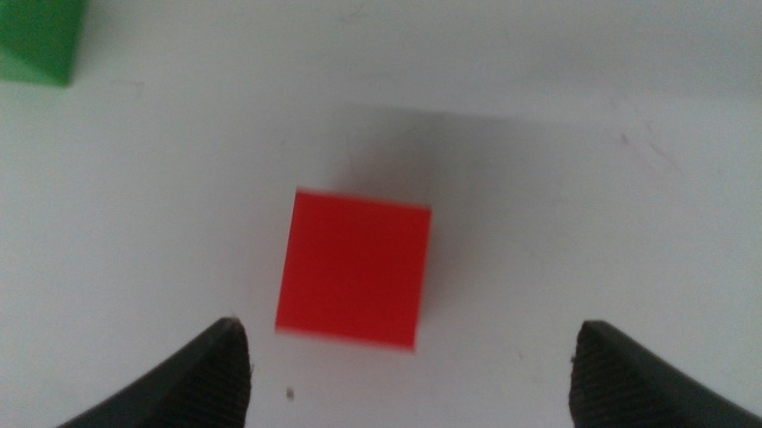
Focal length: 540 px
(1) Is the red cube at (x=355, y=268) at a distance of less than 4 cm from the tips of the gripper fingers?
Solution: no
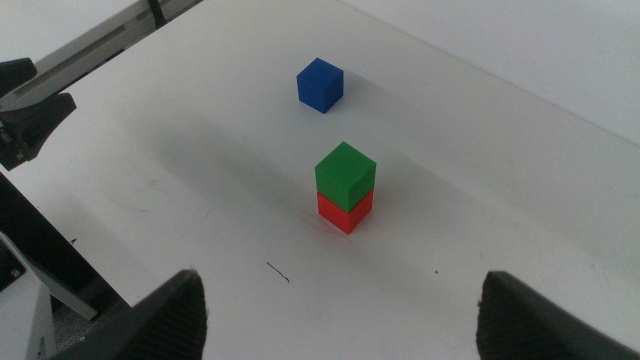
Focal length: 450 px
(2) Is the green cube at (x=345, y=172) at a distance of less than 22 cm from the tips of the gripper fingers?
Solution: no
